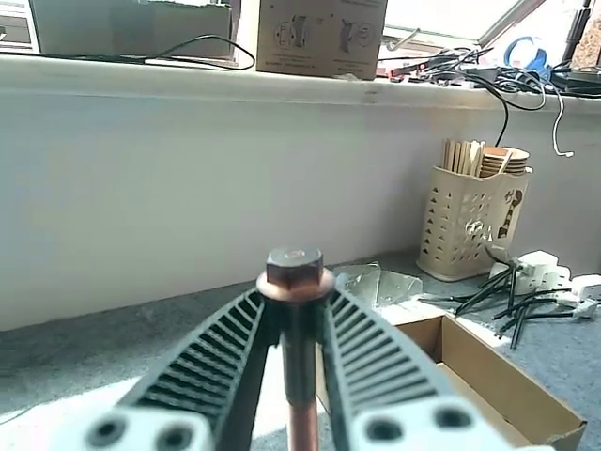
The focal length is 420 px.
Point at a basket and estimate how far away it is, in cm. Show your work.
Position in the image: (472, 211)
Edges: (463, 278), (479, 179)
Apparent span = √((479 − 463)² + (278 − 179)²) = 100 px
Physical span ≈ 15.0 cm
Depth = focal length × physical span / apparent span = 420 × 15.0 / 100 = 63.0 cm
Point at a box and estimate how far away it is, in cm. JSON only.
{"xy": [518, 408], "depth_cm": 36.0}
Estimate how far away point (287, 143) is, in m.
0.533
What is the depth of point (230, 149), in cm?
49.8
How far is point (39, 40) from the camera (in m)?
0.368
